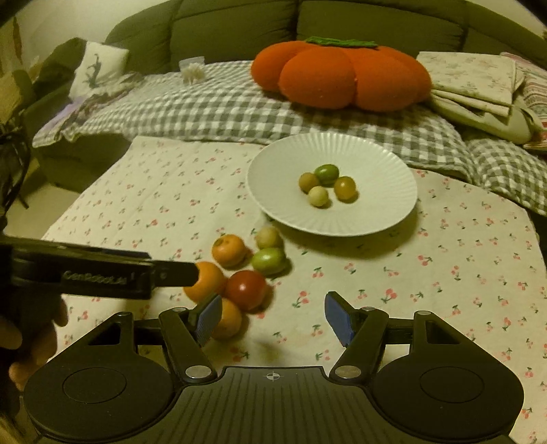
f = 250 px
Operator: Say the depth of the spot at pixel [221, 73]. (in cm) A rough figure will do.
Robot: 64 cm
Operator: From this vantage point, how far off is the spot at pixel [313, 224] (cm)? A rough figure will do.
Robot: 25 cm
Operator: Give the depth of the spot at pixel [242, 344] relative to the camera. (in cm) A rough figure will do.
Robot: 20 cm
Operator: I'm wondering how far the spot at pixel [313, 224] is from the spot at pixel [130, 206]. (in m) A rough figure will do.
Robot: 0.28 m
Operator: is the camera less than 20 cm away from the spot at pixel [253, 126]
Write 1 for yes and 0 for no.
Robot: 0
